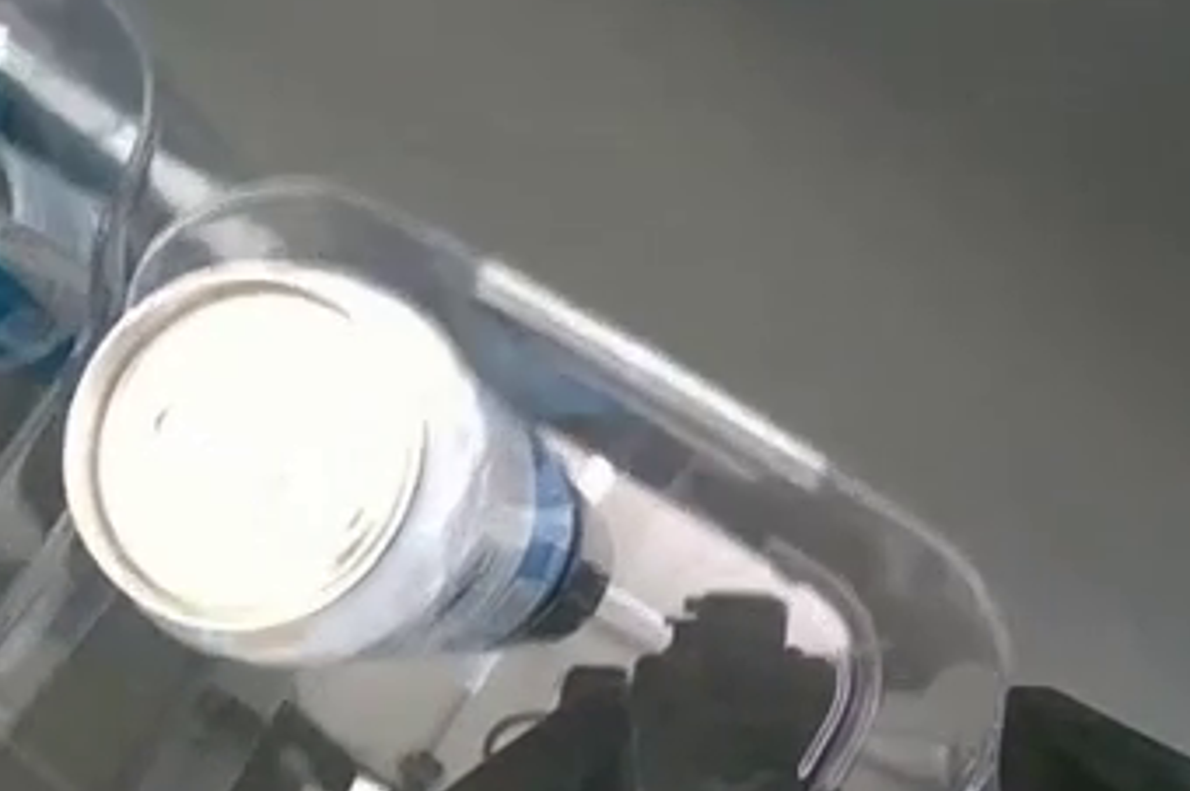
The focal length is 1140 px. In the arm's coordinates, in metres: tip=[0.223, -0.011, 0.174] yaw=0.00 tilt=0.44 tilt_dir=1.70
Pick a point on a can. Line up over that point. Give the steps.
Can: pixel (320, 505)
Where the gripper would land: (800, 651)
Offset right in the picture ~ -0.074 m
Offset up in the picture ~ 0.026 m
Picture right, in the arm's axes = (cos(yaw), sin(yaw)) = (cos(0.00), sin(0.00)) = (1.000, 0.000)
Picture up, in the arm's axes = (-sin(yaw), cos(yaw)) = (0.000, 1.000)
Move = offset right * picture right + offset up * picture up = -0.074 * (1.000, 0.000) + 0.026 * (0.000, 1.000) = (-0.074, 0.026) m
Target = tip + move = (0.223, -0.011) + (-0.074, 0.026) = (0.149, 0.015) m
Length of the move = sqrt((-0.074)**2 + 0.026**2) = 0.078 m
Lined up already (within 0.02 m)? 0.078 >= 0.02, so no
